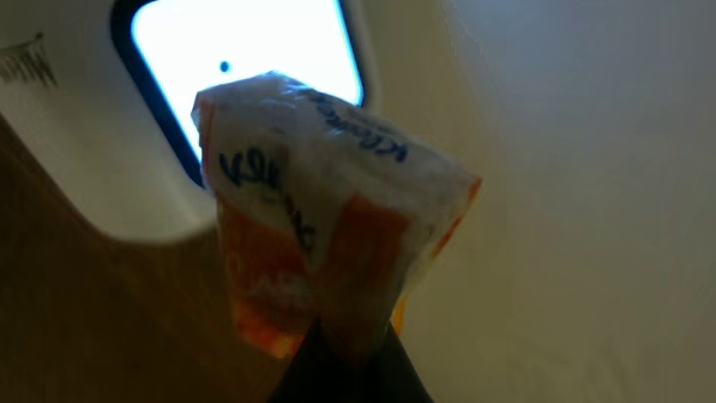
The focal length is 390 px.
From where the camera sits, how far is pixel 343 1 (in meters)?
0.159

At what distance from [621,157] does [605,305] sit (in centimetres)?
10.4

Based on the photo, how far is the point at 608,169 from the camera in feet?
0.597

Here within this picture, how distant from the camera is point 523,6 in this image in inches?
6.16

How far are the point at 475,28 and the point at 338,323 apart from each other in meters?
0.149

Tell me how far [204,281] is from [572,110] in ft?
0.674

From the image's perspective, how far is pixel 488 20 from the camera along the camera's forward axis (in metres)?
0.166

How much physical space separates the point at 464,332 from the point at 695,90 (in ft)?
0.777

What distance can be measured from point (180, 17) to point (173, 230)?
72 mm

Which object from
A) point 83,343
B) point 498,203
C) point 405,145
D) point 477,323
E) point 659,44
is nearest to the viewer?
point 405,145

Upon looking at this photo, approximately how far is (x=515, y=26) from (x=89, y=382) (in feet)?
0.800

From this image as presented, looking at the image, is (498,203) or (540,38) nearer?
(540,38)

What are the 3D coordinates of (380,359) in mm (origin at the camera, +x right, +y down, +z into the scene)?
(4, 29, 72)

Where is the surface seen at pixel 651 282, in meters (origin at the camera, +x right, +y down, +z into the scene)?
(0.156, 0.043, 0.209)

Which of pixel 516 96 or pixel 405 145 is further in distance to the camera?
pixel 516 96

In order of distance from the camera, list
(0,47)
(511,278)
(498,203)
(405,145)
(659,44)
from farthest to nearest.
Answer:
(511,278)
(498,203)
(659,44)
(0,47)
(405,145)

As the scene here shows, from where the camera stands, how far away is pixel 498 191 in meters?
0.220

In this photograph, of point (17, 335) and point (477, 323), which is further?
point (477, 323)

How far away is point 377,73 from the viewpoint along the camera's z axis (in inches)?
8.24

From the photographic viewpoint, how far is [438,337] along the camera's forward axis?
351 millimetres

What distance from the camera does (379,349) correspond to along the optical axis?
7.4cm

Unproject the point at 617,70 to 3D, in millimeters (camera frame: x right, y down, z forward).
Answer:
(103, -52, 155)

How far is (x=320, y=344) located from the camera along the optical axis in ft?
0.252
